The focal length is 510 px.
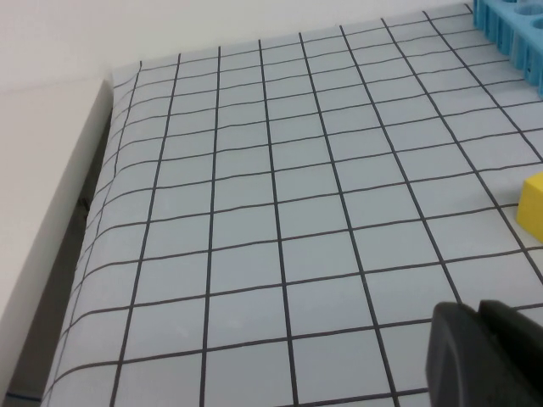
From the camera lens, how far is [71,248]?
425mm

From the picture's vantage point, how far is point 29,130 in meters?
0.502

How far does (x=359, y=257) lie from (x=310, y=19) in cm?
36.0

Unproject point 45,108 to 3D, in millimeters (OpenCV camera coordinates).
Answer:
(-234, -103, 534)

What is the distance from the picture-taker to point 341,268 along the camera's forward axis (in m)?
0.302

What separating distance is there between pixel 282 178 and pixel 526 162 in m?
0.167

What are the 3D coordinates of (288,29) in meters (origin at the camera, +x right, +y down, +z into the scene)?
(0.017, -0.200, 0.579)

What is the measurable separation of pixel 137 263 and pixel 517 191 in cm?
24.7

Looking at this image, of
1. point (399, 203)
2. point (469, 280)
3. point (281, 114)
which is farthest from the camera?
point (281, 114)

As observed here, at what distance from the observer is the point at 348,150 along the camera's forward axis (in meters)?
0.394

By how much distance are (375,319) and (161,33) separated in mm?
424

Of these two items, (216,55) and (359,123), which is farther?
(216,55)

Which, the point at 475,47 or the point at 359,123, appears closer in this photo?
the point at 359,123

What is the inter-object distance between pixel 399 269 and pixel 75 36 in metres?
0.444

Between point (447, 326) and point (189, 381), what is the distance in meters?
0.185

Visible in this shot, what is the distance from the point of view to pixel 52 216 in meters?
0.402

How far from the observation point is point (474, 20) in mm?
531

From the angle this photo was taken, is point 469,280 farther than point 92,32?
No

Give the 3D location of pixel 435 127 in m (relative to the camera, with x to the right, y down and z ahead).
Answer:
(0.125, -0.062, 0.401)

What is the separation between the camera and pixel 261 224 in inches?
13.47

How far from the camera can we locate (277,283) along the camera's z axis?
0.983ft

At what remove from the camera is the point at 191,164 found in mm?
409

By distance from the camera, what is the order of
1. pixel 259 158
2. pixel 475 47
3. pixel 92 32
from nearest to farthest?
pixel 259 158 → pixel 475 47 → pixel 92 32
